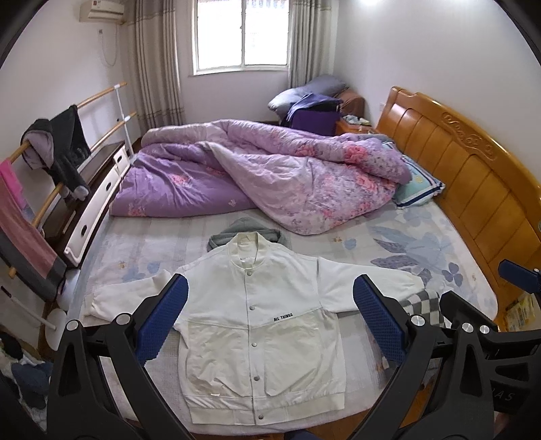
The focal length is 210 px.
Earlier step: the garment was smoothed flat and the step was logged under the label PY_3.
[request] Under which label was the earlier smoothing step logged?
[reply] The smoothing step was logged under the label PY_3.
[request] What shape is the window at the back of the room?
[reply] Rectangular
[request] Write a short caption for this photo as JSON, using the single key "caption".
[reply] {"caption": "A white long-sleeved garment spread out on a bed, with black gripper parts in the foreground"}
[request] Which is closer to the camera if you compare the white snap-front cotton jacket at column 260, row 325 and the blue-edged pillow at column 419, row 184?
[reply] The white snap-front cotton jacket
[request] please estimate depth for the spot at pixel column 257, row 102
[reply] 274.2 centimetres
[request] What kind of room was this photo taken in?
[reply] It was taken in a bedroom.
